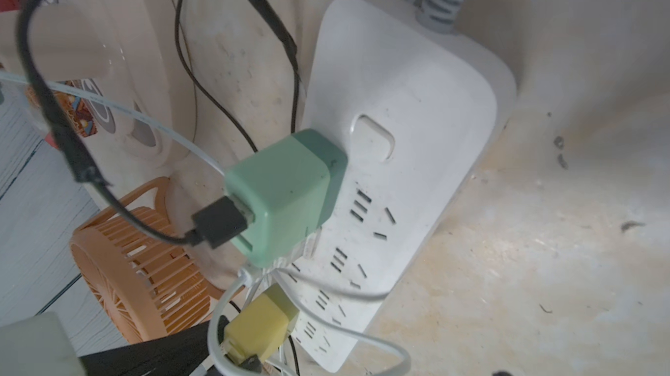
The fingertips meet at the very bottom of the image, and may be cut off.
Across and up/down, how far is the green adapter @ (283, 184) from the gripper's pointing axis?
The in-plane displacement from the gripper axis to the green adapter @ (283, 184) amounts to 2.9 centimeters left and 3.3 centimeters up.

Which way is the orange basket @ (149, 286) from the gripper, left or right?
Left!

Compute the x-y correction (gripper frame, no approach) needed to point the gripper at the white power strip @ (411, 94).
To line the gripper up with the white power strip @ (411, 94) in its own frame, it should move 1.6 centimeters right and 6.3 centimeters up.

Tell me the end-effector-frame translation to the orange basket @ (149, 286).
The TCP reaches the orange basket @ (149, 286) after a tool-frame translation of 17.7 centimeters left, 10.8 centimeters down and 14.7 centimeters forward.

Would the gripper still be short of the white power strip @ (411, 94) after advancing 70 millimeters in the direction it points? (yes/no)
No.

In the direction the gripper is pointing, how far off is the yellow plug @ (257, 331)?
7.5 centimeters.

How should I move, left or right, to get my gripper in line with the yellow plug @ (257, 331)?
Left, I think.

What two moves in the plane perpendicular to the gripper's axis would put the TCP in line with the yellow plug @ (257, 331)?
The in-plane displacement from the gripper axis to the yellow plug @ (257, 331) amounts to 6.1 centimeters left and 7.3 centimeters down.

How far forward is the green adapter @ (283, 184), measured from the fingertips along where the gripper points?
4.5 centimeters from the fingertips.

